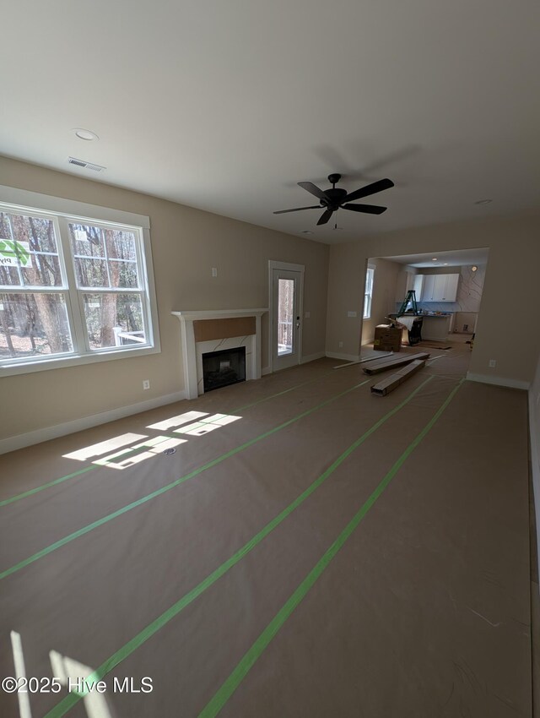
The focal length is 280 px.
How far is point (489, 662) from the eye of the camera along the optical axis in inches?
48.7

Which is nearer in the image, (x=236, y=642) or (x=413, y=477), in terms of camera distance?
(x=236, y=642)

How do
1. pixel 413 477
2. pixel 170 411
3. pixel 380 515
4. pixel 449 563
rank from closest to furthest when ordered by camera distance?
pixel 449 563
pixel 380 515
pixel 413 477
pixel 170 411

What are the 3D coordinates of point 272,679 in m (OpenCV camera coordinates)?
(0.01, 1.33, 1.16)

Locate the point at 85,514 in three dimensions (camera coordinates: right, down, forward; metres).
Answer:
(-1.35, 1.14, 2.05)

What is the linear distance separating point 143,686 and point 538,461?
3168 mm

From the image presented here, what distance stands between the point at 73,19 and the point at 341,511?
315cm

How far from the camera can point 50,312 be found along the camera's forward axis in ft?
9.76

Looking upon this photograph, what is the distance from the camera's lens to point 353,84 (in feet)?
5.39

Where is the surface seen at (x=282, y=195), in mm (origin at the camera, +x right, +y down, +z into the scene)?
(152, -2024, 3469)

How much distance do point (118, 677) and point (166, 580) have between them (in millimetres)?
416

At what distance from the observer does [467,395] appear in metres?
4.43

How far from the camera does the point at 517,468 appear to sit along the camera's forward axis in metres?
2.64

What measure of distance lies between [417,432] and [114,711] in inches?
128

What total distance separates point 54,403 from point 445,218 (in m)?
6.08

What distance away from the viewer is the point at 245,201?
3699 millimetres

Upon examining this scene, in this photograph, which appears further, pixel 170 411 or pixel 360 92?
pixel 170 411

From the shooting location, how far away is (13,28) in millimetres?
1308

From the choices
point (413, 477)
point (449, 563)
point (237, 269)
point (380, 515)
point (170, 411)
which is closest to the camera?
point (449, 563)

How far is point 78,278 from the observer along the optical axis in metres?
3.12

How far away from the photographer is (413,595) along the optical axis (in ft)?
4.95

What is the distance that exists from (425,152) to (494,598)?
3.17 metres
